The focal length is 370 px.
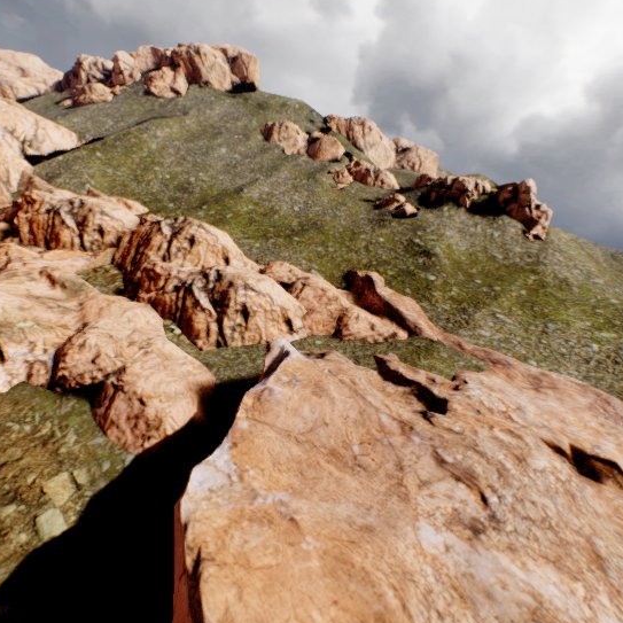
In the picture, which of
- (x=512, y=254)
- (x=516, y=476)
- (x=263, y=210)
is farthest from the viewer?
(x=263, y=210)

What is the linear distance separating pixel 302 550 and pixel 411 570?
410cm

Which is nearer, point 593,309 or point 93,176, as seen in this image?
point 593,309

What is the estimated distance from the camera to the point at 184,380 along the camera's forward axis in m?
30.1

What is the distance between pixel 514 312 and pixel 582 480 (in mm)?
27023

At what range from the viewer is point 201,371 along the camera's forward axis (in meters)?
32.3

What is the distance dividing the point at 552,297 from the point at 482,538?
44481mm

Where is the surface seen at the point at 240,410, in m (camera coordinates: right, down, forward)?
(-4.12, 5.73, 20.76)

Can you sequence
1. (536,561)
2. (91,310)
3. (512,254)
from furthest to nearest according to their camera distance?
1. (512,254)
2. (91,310)
3. (536,561)

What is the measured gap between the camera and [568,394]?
32.3 m

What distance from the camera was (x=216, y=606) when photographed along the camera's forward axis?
9879mm

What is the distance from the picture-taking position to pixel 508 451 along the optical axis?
20061 millimetres

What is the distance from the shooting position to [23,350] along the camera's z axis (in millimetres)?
30555

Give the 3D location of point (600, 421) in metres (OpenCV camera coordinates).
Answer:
(22.52, 8.66, 28.78)

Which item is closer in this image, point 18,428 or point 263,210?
point 18,428

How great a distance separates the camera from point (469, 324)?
43038mm

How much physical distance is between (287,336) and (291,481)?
921 inches

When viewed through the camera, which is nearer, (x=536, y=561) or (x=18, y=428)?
(x=536, y=561)

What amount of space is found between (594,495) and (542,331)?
26.0 meters

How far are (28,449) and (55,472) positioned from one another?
3289mm

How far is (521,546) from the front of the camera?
15435mm

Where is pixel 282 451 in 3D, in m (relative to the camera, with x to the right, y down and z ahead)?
(-1.49, 7.21, 18.39)

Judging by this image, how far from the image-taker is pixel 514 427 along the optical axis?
886 inches
